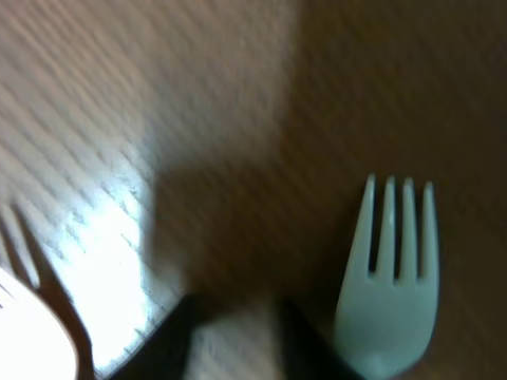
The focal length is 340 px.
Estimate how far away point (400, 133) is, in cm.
8.6
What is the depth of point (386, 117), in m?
0.086
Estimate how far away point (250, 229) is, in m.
0.092
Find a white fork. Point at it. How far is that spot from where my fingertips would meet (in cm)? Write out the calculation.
Where the fingertips would meet: pixel (228, 312), depth: about 9.5 cm
White fork: pixel (385, 317), depth: about 8.4 cm
Forward = object depth - fingertip depth = 8.4 - 9.5 = -1.1 cm
Right of the fingertips: about 3.9 cm
Down from the fingertips: about -0.3 cm
Distance = sqrt(forward^2 + right^2 + down^2) = sqrt((-1.1)^2 + 3.9^2 + (-0.3)^2) = 4.1 cm
